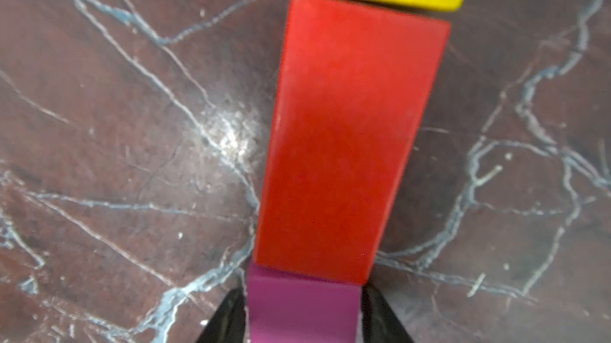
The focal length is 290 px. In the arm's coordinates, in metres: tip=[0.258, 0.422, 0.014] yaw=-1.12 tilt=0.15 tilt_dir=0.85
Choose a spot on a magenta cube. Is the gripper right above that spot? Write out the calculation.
Magenta cube: at (302, 321)
Spot straight below the gripper: (303, 304)
Error right in the image ≈ 0.000 m
Error up in the image ≈ 0.008 m (measured parallel to the ground, though from here the point appears below the landing spot)
Image right, in the arm's axes = (cos(yaw), sin(yaw)) = (cos(-1.12), sin(-1.12)) = (0.436, -0.900)
Image up, in the arm's axes = (-sin(yaw), cos(yaw)) = (0.900, 0.436)
Move = error right × image right + error up × image up = 0.000 × (0.436, -0.900) + 0.008 × (0.900, 0.436) = (0.007, 0.003) m
Target = tip + move = (0.258, 0.422) + (0.007, 0.003) = (0.265, 0.425) m
Distance to move = √(0.007² + 0.003²) = 0.008 m
Lined up (within 0.02 m)? 0.008 < 0.02, so yes
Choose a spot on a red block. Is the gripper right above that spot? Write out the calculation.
Red block: at (347, 141)
Spot straight below the gripper: (303, 304)
Error right in the image ≈ 0.010 m
Error up in the image ≈ 0.059 m
Image right, in the arm's axes = (cos(yaw), sin(yaw)) = (cos(-1.12), sin(-1.12)) = (0.436, -0.900)
Image up, in the arm's axes = (-sin(yaw), cos(yaw)) = (0.900, 0.436)
Move = error right × image right + error up × image up = 0.010 × (0.436, -0.900) + 0.059 × (0.900, 0.436) = (0.057, 0.017) m
Target = tip + move = (0.258, 0.422) + (0.057, 0.017) = (0.315, 0.439) m
Distance to move = √(0.057² + 0.017²) = 0.059 m
Lined up (within 0.02 m)? 0.059 ≥ 0.02, so no
